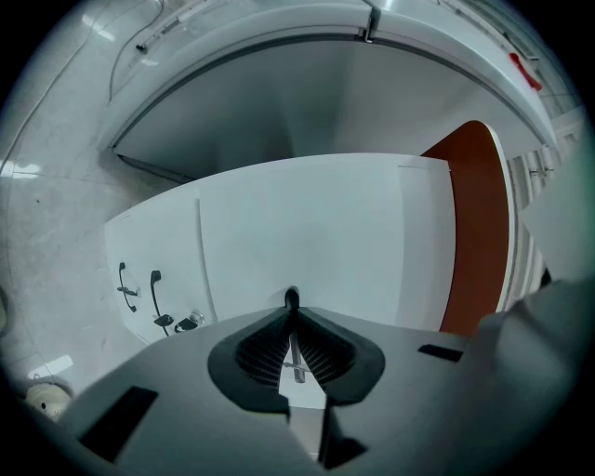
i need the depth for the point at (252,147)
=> 16.1 inches
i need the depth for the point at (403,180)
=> 4.0 inches
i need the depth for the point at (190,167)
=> 18.2 inches
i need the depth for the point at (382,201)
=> 4.1 inches
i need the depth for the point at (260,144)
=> 15.7 inches
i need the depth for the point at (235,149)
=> 15.9 inches
